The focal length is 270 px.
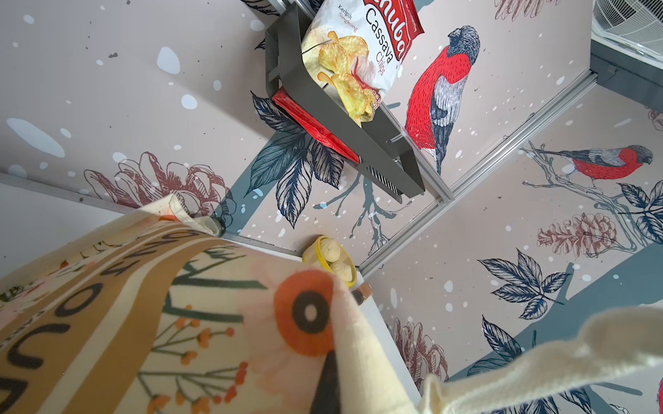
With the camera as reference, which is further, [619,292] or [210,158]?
[619,292]

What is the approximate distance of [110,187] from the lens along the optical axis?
485 mm

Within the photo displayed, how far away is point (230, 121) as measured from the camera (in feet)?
1.64

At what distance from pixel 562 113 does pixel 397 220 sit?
0.60m

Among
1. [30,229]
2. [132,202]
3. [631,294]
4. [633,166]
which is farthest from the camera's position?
[633,166]

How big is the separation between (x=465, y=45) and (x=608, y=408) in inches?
33.14

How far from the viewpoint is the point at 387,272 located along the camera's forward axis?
3.460ft

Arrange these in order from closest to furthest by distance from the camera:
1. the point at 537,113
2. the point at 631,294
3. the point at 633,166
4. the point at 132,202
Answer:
the point at 132,202 → the point at 631,294 → the point at 633,166 → the point at 537,113

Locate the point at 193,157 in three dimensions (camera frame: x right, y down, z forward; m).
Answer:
(-0.252, -0.085, 0.517)

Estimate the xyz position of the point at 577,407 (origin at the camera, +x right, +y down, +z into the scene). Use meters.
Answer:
(0.595, 0.453, 0.641)

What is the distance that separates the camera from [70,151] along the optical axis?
1.400 ft

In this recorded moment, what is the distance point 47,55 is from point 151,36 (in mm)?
117

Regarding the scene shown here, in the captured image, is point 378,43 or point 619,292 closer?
point 378,43

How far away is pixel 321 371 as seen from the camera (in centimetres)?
8.5

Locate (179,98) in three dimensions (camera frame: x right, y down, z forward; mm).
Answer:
(-237, -160, 441)

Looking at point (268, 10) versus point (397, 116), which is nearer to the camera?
point (268, 10)

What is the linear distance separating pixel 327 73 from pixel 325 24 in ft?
0.18

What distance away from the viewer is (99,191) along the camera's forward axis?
48.0 centimetres

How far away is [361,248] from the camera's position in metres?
1.02

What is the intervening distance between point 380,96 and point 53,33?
0.42 metres

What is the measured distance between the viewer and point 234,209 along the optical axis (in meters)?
0.64

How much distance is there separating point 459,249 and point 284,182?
62.8 centimetres

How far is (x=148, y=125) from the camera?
0.45m
